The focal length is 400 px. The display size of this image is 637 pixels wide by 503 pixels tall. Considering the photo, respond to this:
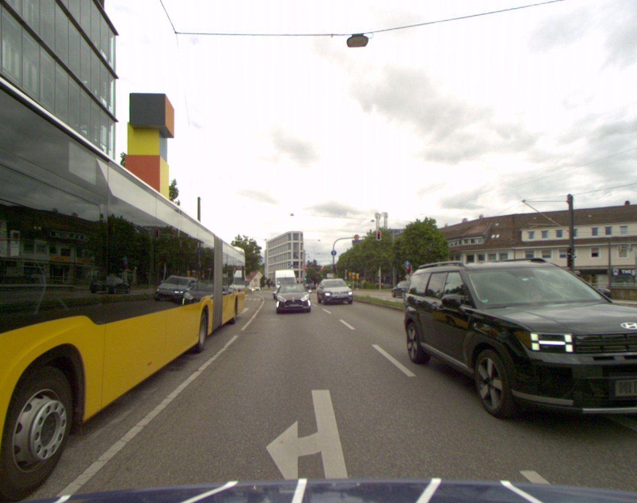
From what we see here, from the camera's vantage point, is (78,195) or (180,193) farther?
(180,193)

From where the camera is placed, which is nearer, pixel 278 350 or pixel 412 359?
pixel 412 359

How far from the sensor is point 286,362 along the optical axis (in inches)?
315

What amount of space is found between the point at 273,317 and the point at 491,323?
14.4 m

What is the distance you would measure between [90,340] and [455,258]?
6865 cm

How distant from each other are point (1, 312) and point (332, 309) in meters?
19.6

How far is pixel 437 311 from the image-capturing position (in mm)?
5969

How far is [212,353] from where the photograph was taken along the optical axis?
29.8 ft

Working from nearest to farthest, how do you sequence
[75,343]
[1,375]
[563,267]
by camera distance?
[1,375], [75,343], [563,267]

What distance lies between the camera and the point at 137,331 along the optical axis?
185 inches

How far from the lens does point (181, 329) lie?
6.66 metres

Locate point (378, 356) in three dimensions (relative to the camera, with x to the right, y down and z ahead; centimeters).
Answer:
(131, 227, 843)

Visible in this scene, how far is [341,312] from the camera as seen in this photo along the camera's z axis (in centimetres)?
1998

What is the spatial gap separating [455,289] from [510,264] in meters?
61.7

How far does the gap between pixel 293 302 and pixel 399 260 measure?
52.1m

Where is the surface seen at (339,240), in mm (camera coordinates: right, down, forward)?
(2225, -1041, 41427)

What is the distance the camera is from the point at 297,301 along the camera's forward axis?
61.5 ft

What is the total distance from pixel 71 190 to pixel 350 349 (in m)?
7.38

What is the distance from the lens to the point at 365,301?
2521 cm

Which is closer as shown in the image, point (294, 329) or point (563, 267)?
point (294, 329)

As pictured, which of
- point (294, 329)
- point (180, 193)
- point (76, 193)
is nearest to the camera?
point (76, 193)

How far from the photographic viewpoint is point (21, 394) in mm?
2611

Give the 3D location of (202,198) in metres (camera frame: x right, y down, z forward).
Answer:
(-12.83, -5.72, 43.92)
